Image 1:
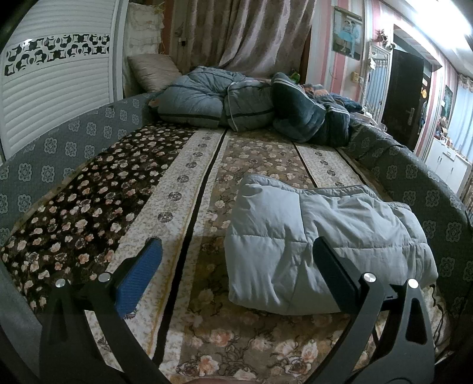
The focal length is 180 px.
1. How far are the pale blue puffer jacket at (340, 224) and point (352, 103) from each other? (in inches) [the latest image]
56.8 inches
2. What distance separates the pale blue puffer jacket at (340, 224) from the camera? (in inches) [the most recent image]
12.1 inches
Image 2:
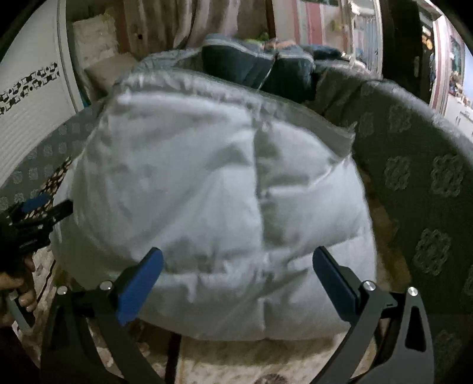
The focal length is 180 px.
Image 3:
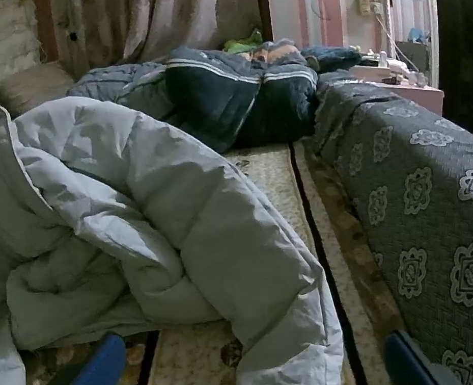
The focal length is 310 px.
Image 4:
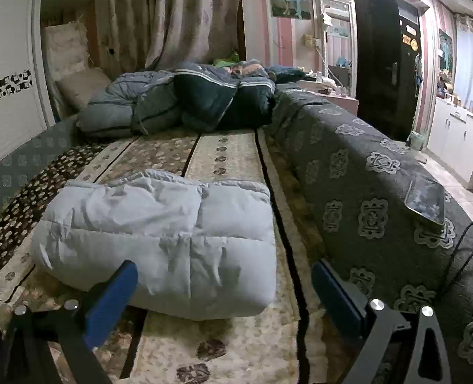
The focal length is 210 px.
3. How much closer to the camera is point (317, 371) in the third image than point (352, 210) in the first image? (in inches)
3.8 inches
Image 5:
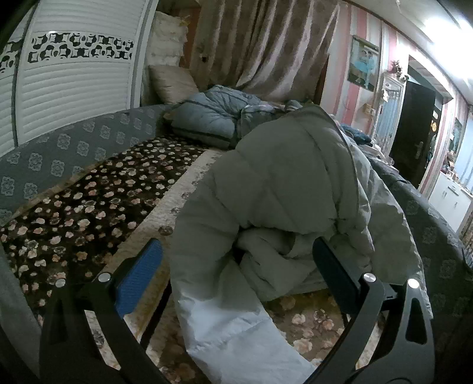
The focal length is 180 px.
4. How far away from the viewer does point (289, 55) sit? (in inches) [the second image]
25.6 inches
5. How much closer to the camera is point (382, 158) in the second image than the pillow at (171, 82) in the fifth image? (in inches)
47.6 inches
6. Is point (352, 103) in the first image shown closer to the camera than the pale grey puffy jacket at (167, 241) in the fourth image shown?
no
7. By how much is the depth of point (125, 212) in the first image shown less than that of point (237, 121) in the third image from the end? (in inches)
23.5 inches
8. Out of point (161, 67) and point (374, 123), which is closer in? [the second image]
point (374, 123)
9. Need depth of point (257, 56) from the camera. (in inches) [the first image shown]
63.4 inches
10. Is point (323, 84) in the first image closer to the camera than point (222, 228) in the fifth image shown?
no
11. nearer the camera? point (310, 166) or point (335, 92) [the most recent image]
point (310, 166)
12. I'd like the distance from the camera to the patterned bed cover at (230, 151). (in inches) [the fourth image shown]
36.1 inches
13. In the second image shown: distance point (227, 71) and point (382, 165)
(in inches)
28.9 inches
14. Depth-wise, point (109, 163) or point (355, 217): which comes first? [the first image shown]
point (355, 217)
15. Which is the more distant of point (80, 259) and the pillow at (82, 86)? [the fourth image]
the pillow at (82, 86)
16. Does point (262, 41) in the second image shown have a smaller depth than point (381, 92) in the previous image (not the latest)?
yes
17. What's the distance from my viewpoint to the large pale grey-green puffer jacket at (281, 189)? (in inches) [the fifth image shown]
11.9 inches
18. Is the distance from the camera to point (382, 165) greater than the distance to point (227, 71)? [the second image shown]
no
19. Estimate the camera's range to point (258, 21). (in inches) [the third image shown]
78.8 inches
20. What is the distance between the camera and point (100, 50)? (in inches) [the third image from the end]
77.9 inches
